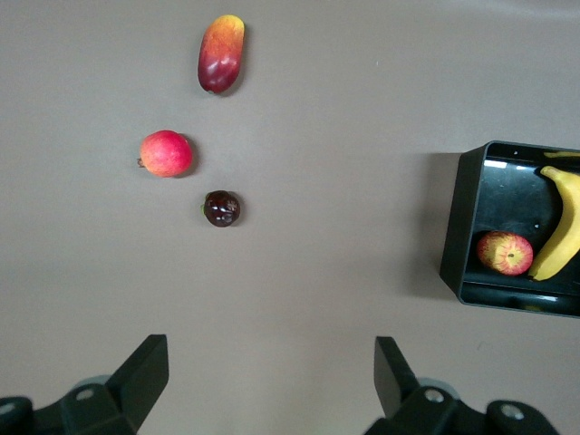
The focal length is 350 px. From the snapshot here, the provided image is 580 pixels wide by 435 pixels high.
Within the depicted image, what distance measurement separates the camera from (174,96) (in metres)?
0.597

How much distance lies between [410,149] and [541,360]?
0.452 metres

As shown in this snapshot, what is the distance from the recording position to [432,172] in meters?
0.597

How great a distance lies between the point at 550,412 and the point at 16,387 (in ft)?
3.317

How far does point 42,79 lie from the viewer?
1.972ft

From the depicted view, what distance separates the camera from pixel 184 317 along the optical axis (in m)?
0.647

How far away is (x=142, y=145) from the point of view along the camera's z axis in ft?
1.818

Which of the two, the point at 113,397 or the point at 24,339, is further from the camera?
the point at 24,339

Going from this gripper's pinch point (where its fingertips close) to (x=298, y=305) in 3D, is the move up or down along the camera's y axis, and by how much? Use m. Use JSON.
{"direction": "down", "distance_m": 0.090}

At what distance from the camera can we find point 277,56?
0.582 m

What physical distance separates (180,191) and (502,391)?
2.262ft

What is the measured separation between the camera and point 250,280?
0.632 m

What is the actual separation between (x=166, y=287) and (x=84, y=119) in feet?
1.079

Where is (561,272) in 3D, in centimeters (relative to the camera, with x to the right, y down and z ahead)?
(46.7, 8.9, 60.5)

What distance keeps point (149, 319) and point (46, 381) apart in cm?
24.7

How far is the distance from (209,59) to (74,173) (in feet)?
1.048

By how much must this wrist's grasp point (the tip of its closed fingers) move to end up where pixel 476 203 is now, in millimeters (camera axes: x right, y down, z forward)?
(271, -88, 333)

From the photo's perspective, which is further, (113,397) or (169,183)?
(169,183)

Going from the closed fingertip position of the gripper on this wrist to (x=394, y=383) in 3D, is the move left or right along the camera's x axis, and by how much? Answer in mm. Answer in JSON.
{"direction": "right", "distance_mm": 45}

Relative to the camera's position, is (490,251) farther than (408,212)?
No

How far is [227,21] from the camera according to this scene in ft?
1.762

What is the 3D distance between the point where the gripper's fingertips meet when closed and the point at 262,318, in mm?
492

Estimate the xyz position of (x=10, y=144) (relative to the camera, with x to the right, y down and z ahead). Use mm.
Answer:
(-501, -136, 617)

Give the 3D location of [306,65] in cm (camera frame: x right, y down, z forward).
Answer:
(2.3, -25.9, 58.2)

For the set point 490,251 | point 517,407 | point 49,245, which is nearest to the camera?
point 517,407

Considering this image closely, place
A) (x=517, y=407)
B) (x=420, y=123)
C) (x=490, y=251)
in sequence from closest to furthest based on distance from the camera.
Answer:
(x=517, y=407) → (x=490, y=251) → (x=420, y=123)

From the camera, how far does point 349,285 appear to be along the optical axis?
0.626 metres
